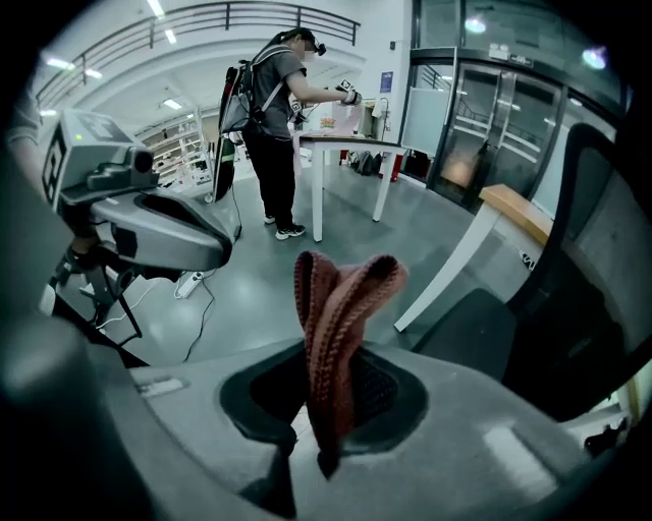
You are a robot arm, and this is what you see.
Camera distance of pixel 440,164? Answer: It's roughly 208 centimeters from the lens.
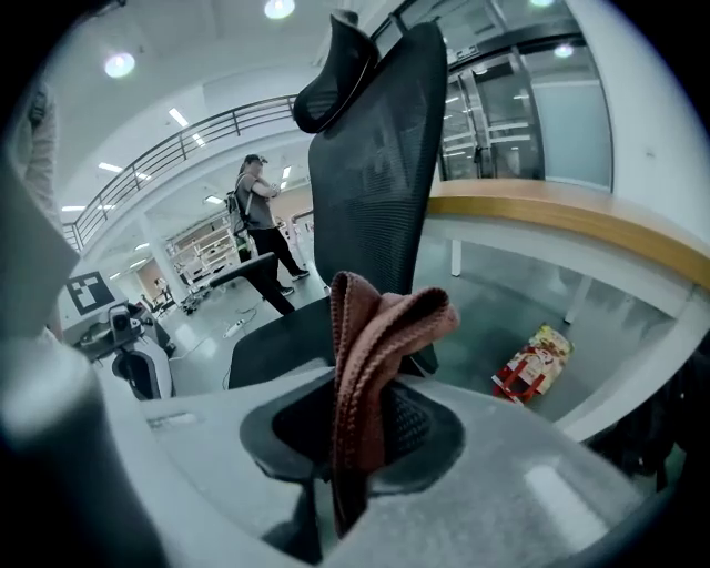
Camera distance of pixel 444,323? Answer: It's roughly 8 centimeters from the lens.
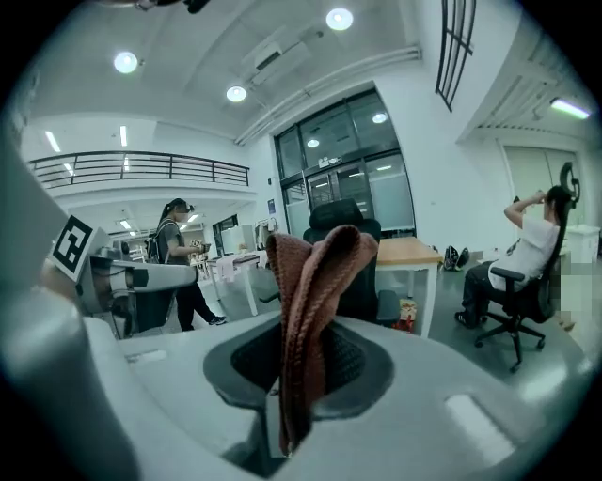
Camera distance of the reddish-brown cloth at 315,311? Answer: It's roughly 7 centimeters from the lens.
